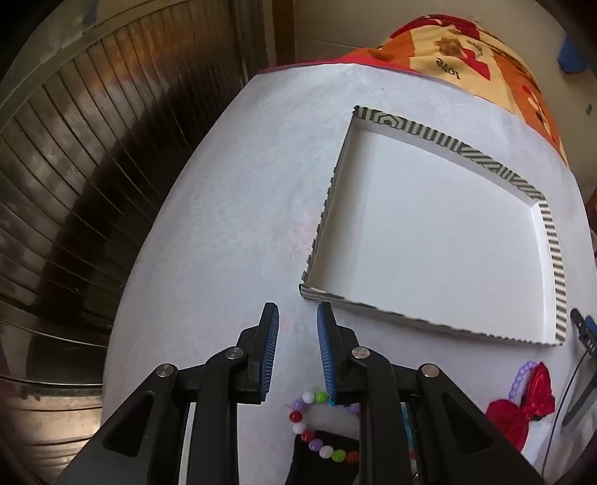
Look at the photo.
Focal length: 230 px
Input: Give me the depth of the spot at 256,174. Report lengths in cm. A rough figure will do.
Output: The z-distance from the camera to the spot at 256,174 is 23 cm.
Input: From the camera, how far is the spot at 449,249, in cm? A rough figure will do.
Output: The distance from the camera to the spot at 449,249 is 19 cm.
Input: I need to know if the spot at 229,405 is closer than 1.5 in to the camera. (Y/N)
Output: N
